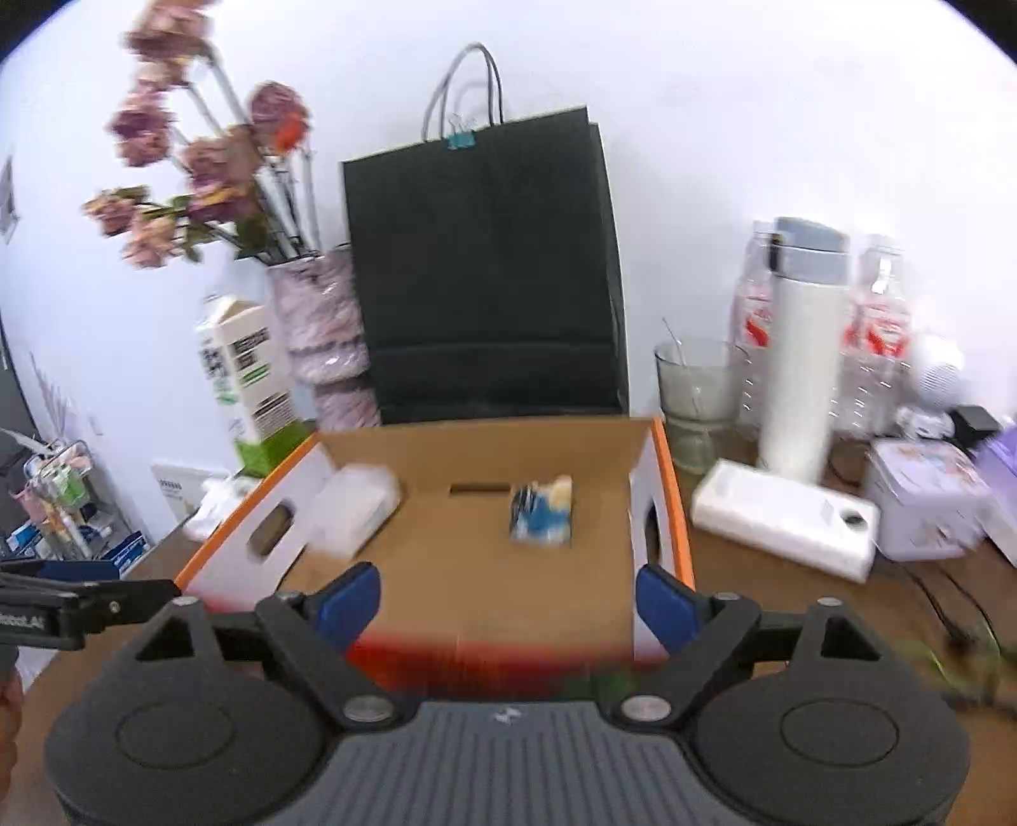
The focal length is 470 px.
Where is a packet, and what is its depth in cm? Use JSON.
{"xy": [541, 513], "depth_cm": 36.3}
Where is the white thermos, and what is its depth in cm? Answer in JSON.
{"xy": [805, 344], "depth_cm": 29.4}
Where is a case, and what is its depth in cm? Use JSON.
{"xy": [356, 507], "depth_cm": 37.8}
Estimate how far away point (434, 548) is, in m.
0.375
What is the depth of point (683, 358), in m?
0.413
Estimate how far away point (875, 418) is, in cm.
38.8
